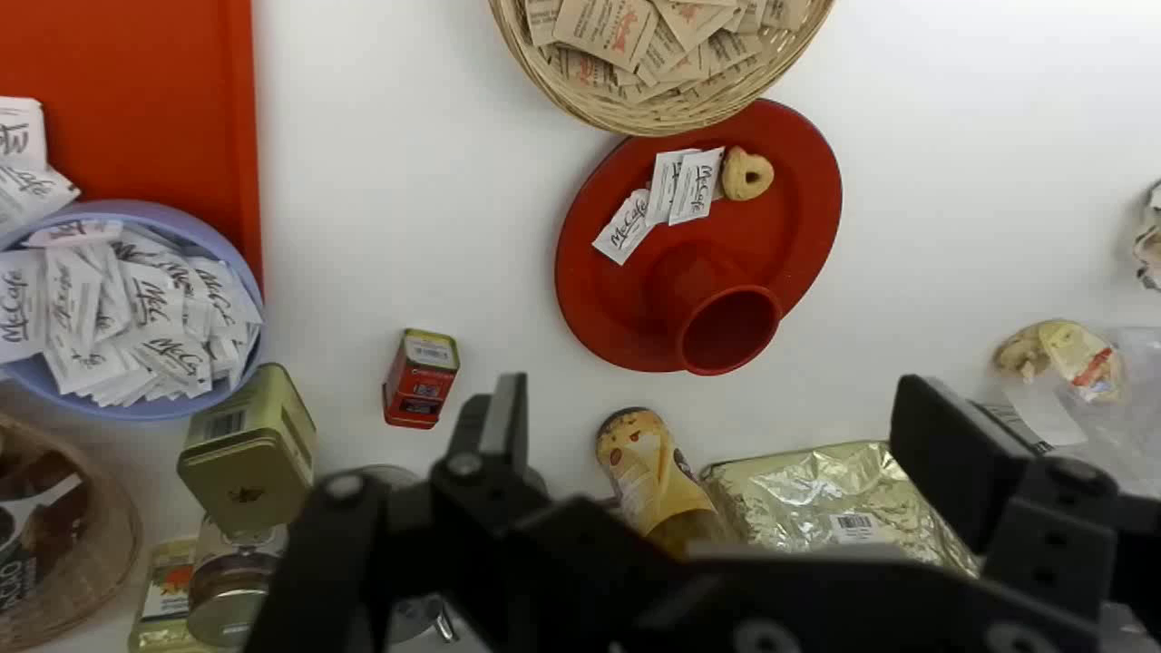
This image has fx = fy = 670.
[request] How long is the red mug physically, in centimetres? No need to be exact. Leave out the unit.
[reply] 12
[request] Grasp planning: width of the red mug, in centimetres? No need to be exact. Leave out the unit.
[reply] 8
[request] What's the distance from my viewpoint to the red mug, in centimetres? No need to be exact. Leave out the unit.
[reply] 58
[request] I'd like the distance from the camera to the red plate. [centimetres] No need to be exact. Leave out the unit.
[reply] 55
